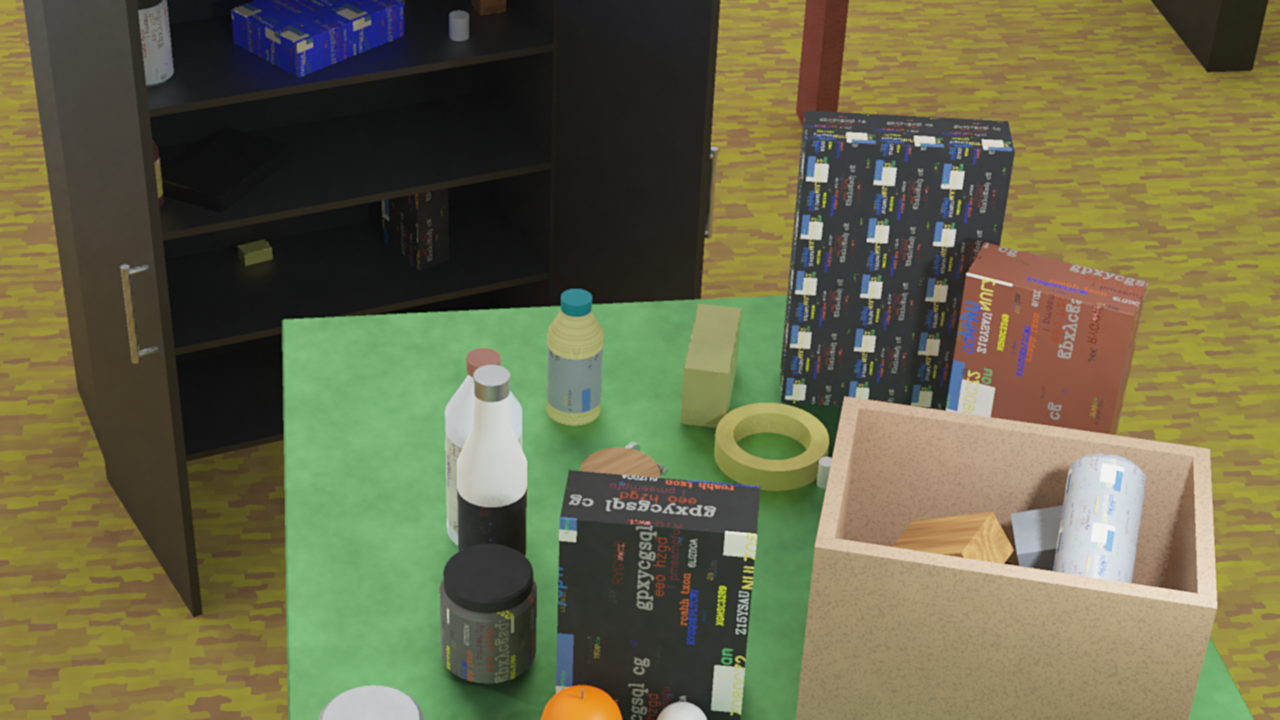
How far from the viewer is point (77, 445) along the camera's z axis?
3.357 meters

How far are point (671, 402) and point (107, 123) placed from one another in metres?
0.981

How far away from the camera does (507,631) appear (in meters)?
1.746

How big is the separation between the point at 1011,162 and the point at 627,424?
453mm

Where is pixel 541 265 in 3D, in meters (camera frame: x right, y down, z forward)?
(-0.161, -0.154, 3.442)

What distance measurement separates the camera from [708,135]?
2953 mm

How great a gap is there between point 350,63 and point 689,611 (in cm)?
163.8

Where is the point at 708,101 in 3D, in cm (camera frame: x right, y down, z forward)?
(9.5, -35.7, 292.0)

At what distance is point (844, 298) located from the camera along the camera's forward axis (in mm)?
2055

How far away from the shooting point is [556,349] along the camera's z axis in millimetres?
2041

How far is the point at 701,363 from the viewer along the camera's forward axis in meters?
2.062

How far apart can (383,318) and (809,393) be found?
0.460 metres

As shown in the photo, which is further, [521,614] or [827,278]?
[827,278]

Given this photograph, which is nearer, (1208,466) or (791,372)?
(1208,466)

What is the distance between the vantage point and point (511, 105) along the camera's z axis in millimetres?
3429

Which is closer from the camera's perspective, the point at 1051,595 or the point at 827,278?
the point at 1051,595

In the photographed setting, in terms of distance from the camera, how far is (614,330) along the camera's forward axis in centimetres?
222.5
